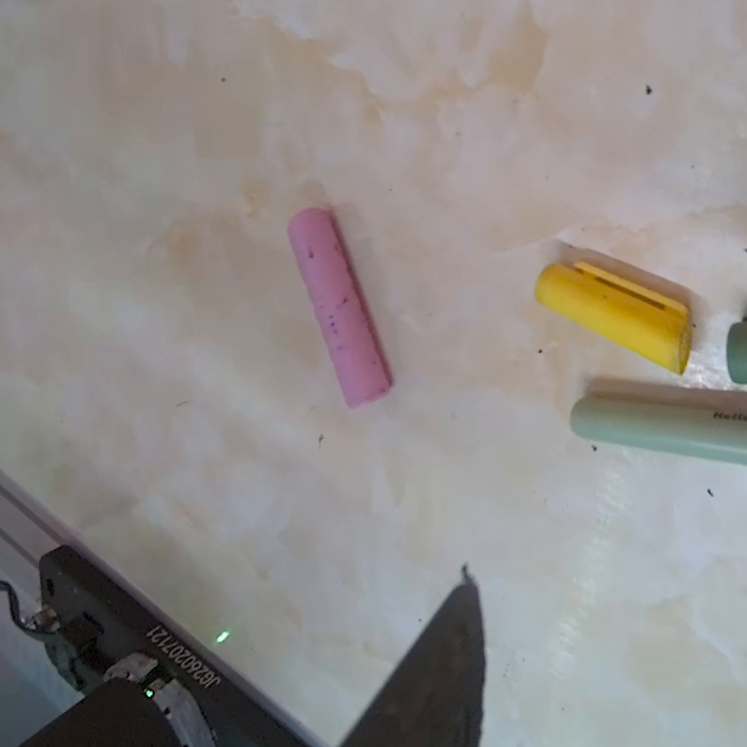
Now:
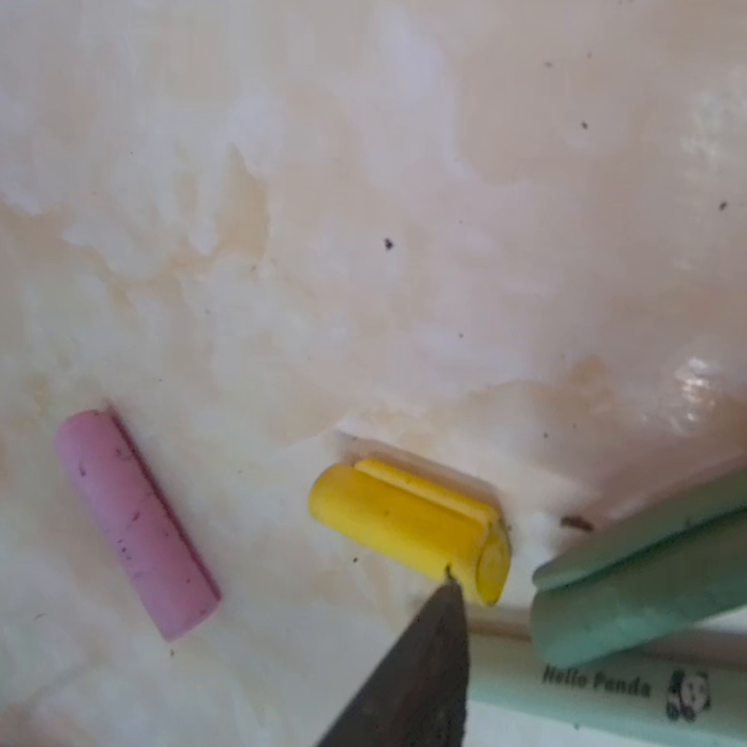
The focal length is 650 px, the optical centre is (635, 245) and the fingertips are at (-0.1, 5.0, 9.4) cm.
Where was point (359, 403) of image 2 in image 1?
[583, 217]
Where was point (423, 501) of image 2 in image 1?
[633, 295]
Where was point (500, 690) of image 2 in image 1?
[670, 432]
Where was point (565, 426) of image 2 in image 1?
out of view
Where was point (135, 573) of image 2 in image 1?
[337, 346]
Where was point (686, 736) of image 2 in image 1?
out of view
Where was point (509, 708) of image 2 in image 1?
[671, 452]
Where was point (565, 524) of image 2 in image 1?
out of view
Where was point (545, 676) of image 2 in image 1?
[714, 416]
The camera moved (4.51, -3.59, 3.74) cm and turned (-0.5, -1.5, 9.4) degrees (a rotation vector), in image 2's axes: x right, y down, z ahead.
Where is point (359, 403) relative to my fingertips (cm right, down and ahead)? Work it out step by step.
Match in image 1: (583, 217)
Lens distortion: small
Without the rotation = (583, 217) rotated by (0.5, 1.5, -9.4) degrees = (596, 219)
Parallax in x = 596 - 359 = 237 px
Pixels from centre = 596 - 635 = -39 px
Depth = (focal length × move right - pixels from centre × move ahead) / parallax = (650 × 4.51 - (-39) × 3.74) / 237 = (2931.5 - (-145.86)) / 237 = 3077.36 / 237 = 13.0 cm
Right of the camera ≈ -5.5 cm
Down from the camera ≈ 3.0 cm
From the fingertips = (right, down, depth) - fingertips = (-5.5, 3.0, 13.0) - (-0.1, 5.0, 9.4) = (-5.4, -2.0, 3.6) cm
If I closed now, would that point be between the fingertips? no
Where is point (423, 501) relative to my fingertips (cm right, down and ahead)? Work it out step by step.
Match in image 1: (633, 295)
Lens distortion: small
Without the rotation = (633, 295) rotated by (0.5, 1.5, -9.4) degrees = (658, 288)
Parallax in x = 658 - 423 = 235 px
Pixels from centre = 658 - 635 = 23 px
Depth = (focal length × move right - pixels from centre × move ahead) / parallax = (650 × 4.51 - 23 × 3.74) / 235 = (2931.5 - 86.02) / 235 = 2845.48 / 235 = 12.1 cm
Right of the camera ≈ -4.0 cm
Down from the camera ≈ 4.5 cm
From the fingertips = (right, down, depth) - fingertips = (-4.0, 4.5, 12.1) - (-0.1, 5.0, 9.4) = (-3.9, -0.5, 2.7) cm
If I closed now, would that point be between the fingertips? no
